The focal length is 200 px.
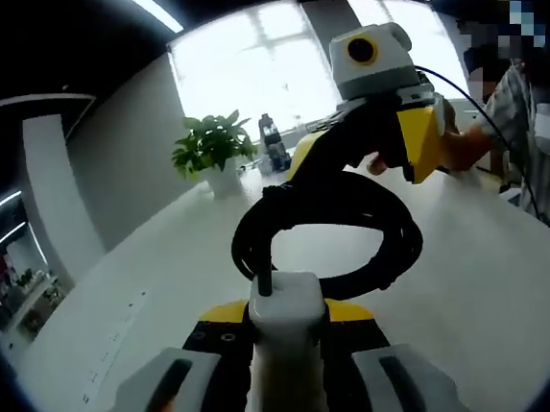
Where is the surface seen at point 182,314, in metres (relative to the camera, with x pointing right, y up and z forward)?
(-0.117, -0.136, 0.210)

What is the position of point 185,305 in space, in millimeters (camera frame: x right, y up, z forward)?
(-118, -130, 226)

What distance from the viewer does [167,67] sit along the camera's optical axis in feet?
5.901

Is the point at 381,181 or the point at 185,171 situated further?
the point at 185,171

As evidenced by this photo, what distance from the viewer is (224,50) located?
1.760 metres

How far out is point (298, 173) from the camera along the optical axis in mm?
112

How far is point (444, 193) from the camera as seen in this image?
0.772ft

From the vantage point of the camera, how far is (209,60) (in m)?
1.799

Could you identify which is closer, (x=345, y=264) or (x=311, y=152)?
(x=311, y=152)

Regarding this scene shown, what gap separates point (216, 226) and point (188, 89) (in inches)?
86.22

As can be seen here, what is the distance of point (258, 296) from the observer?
3.67 inches

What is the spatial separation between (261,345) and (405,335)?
0.105m

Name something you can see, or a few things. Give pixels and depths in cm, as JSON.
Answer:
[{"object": "white charger", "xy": [287, 304], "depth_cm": 8.8}, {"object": "potted plant", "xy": [212, 149], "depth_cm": 74.6}]

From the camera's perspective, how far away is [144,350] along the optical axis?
0.520 feet

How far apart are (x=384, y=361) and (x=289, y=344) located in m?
0.048

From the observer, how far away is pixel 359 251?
21.3 centimetres

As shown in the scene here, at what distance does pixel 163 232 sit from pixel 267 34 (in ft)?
7.648

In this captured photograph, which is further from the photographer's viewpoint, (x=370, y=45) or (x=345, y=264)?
(x=345, y=264)
